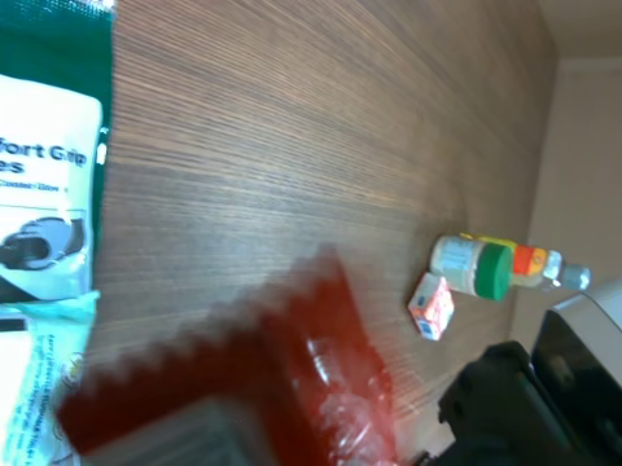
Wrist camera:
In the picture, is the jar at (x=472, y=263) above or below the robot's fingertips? above
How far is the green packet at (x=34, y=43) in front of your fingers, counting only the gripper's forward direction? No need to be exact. 10 cm
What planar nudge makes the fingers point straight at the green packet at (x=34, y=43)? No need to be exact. 13 cm to the left / 7 cm up
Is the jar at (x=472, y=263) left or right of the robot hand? right
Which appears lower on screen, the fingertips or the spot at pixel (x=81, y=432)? the spot at pixel (x=81, y=432)
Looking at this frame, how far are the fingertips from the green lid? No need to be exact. 40 cm
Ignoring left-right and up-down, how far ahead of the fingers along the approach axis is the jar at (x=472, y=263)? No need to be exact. 34 cm
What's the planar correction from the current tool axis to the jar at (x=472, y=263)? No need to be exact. 11 cm to the right / 17 cm down
